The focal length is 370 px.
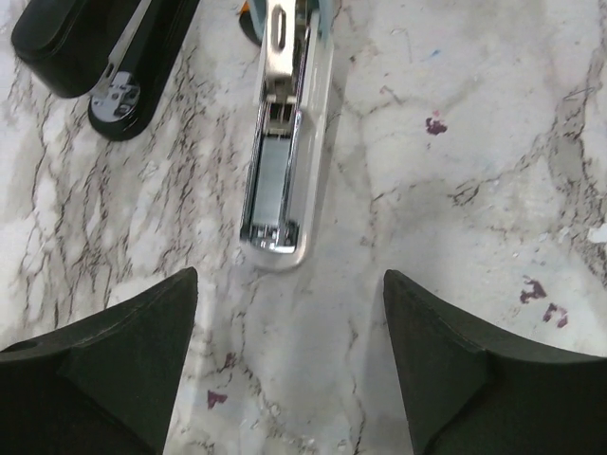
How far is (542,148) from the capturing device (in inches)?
6.04

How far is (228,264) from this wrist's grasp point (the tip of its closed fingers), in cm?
3.6

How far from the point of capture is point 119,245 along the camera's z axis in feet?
0.605

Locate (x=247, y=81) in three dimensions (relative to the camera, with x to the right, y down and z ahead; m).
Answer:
(-0.031, -0.077, 0.190)

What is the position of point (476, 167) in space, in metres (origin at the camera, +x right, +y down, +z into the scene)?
(0.072, -0.028, 0.157)

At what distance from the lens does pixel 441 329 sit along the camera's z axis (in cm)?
8.7

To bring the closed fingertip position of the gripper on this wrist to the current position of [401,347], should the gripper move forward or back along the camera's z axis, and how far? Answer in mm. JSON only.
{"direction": "back", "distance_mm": 28}

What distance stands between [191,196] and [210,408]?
0.097 meters

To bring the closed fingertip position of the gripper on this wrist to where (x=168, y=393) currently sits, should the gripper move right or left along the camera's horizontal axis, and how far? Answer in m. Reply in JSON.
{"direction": "left", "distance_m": 0.037}

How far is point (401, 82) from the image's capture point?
0.565 ft

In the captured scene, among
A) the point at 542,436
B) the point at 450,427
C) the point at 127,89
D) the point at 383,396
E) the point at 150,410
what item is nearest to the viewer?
the point at 542,436

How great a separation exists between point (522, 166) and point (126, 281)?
0.186m

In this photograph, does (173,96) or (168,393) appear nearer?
(168,393)

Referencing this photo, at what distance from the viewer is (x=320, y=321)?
6.16 inches

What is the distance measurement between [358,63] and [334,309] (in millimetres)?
117

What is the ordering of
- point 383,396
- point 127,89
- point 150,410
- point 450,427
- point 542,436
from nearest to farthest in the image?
point 542,436, point 450,427, point 150,410, point 383,396, point 127,89

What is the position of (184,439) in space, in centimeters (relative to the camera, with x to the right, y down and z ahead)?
(-5.2, 8.9, 15.7)

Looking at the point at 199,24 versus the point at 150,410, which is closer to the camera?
the point at 150,410

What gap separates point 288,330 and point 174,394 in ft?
0.172

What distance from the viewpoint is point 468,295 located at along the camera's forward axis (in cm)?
14.7

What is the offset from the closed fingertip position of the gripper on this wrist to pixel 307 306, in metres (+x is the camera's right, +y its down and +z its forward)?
(0.007, 0.013, 0.010)

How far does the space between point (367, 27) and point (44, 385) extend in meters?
0.190

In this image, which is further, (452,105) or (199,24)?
(199,24)

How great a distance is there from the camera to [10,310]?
0.621 feet

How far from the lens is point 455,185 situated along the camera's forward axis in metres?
0.157

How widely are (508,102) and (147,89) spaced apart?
17.6cm

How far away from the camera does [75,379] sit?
71 millimetres
